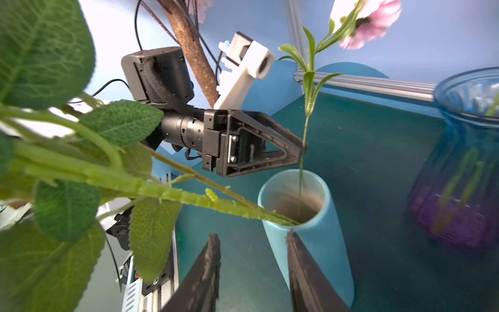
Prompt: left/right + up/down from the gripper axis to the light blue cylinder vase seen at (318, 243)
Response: right by 6.3 centimeters, down by 5.8 centimeters

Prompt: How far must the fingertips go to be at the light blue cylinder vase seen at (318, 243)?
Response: 9.8 centimeters

